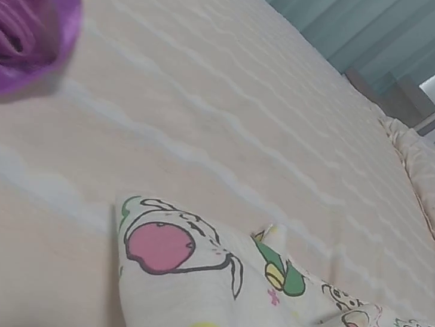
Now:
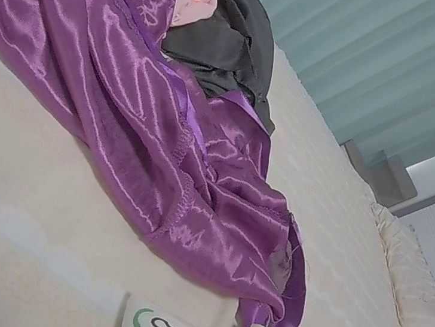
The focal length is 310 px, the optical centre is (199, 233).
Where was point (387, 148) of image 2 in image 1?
[393, 69]
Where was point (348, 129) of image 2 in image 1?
[342, 54]
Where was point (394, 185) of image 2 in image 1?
[410, 106]
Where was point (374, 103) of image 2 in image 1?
[363, 18]
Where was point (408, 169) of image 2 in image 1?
[421, 86]
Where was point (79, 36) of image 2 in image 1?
out of view
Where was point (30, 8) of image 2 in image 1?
out of view
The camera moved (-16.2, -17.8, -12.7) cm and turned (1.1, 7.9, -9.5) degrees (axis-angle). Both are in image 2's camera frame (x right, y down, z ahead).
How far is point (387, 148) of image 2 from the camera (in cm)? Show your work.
Match in image 1: (393, 69)
Lens distortion: too large to triangulate
Depth by eye ≈ 167.8 cm
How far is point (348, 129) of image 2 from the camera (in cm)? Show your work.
Match in image 1: (342, 54)
Lens distortion: too large to triangulate
Depth by eye ≈ 158.6 cm
